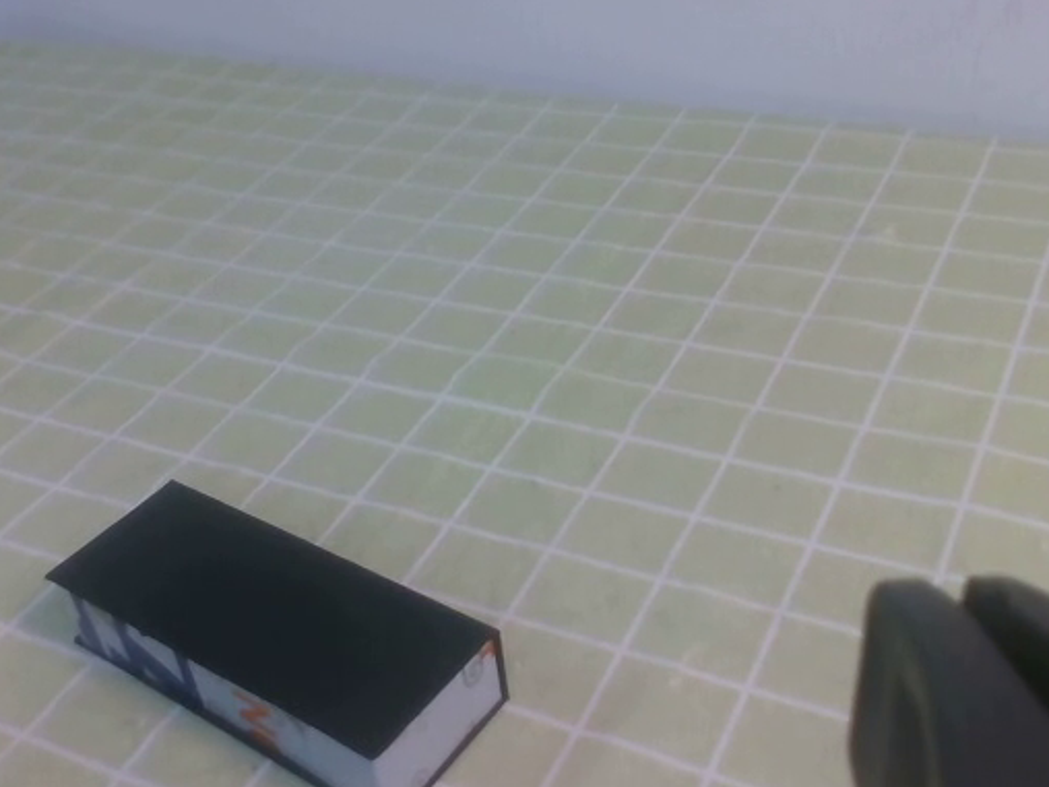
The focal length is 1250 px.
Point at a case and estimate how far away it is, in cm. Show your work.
Pixel: (279, 641)
Opposite edges: (223, 727), (329, 551)
Size in pixels = √((329 − 223)² + (727 − 551)²) = 205 px
Actual size ≈ 7.0 cm
Depth = focal length × actual size / size in pixels = 1250 × 7.0 / 205 = 42.7 cm
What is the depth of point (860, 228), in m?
0.69
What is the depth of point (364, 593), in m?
0.43
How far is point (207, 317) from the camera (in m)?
0.69
